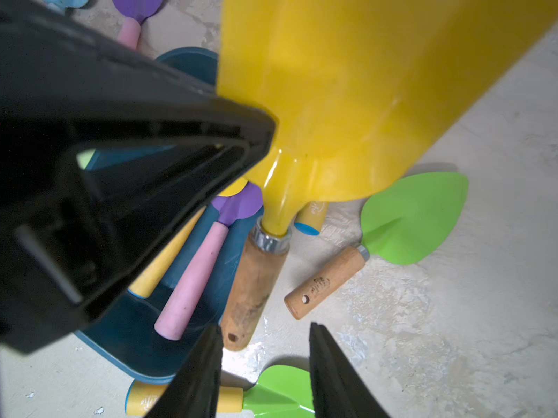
[INFO] forward reach from fingertips to the purple shovel at (237, 206): 15.8 cm
[INFO] lateral correction for the purple shovel at (237, 206): Left
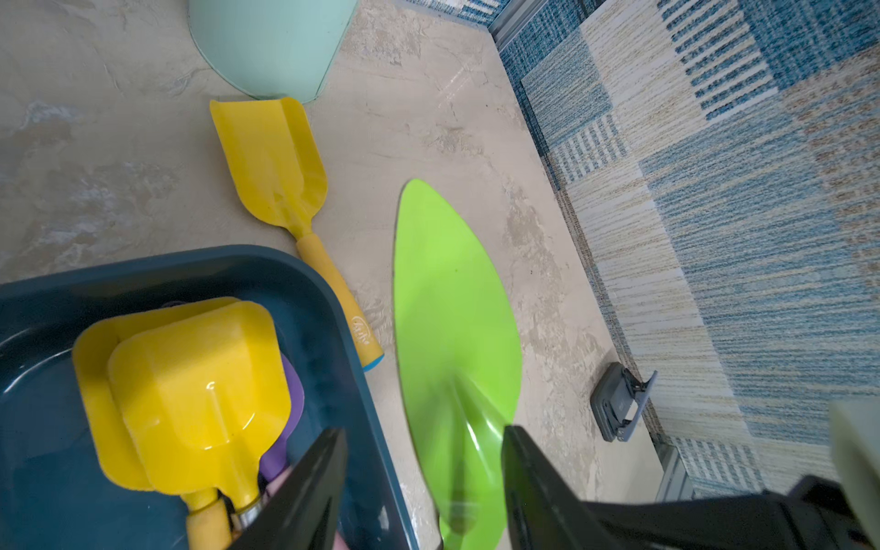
[INFO] forward reach from fingertips to the yellow shovel at (279, 176): 17.6 cm
[INFO] lateral correction for the yellow shovel at (279, 176): Left
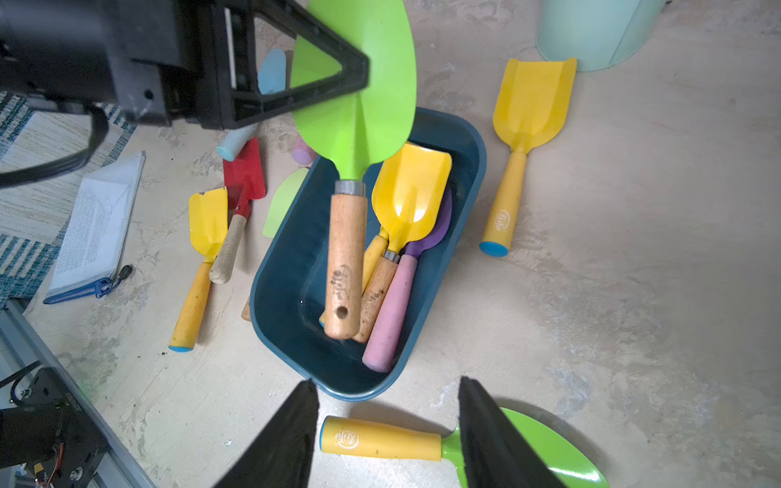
[INFO] forward reach from fingertips to the yellow handle at (348, 436): 7.6 cm
[INFO] lateral correction for the yellow shovel at (533, 104): Right
